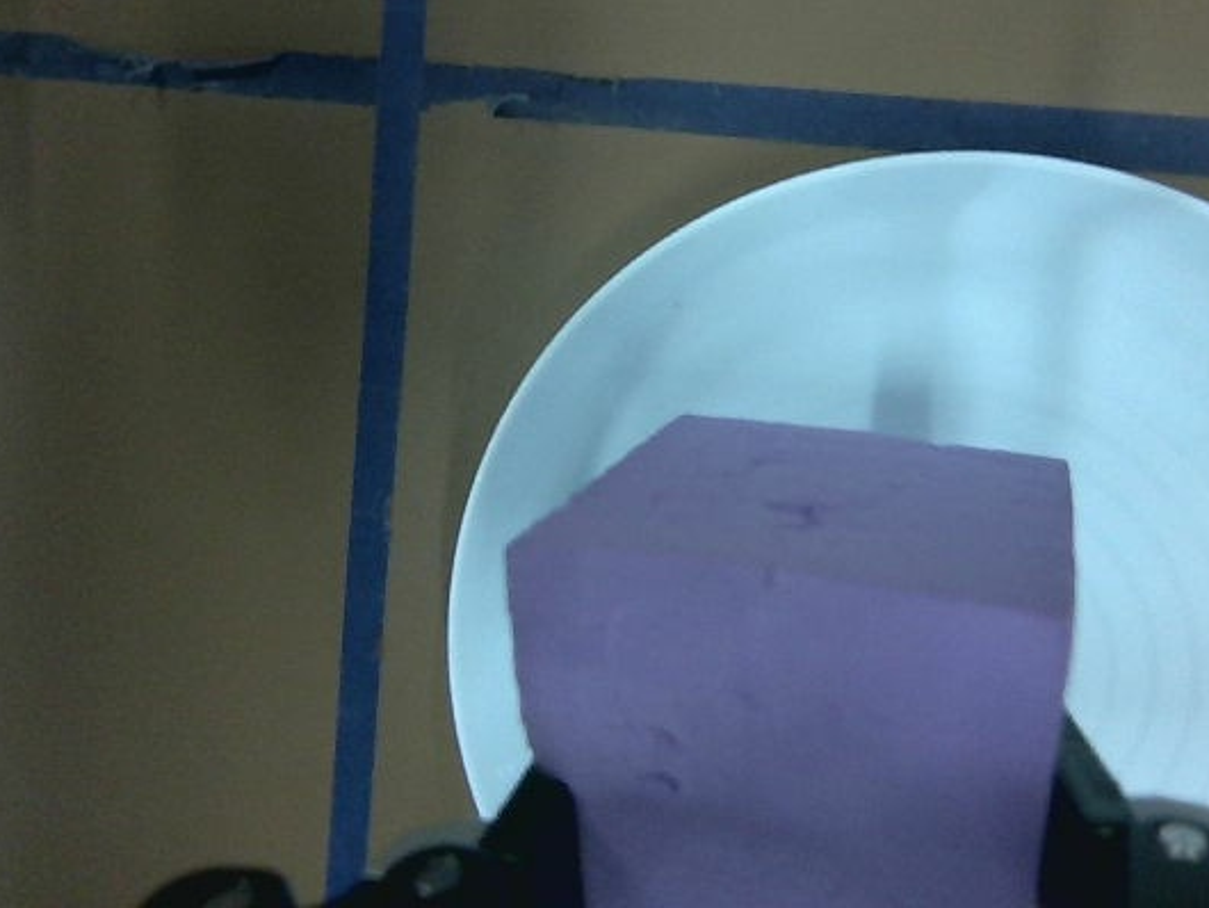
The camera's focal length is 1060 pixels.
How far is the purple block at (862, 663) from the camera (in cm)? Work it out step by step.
Real size ≈ 6.5 cm
Opposite edges: (516, 663), (1068, 663)
Size in pixels = 1068 - 516 = 552 px
Depth = focal length · real size / size in pixels = 1060 · 6.5 / 552 = 12.5 cm
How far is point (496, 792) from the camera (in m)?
0.207
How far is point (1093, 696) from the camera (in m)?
0.195
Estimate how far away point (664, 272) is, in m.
0.193
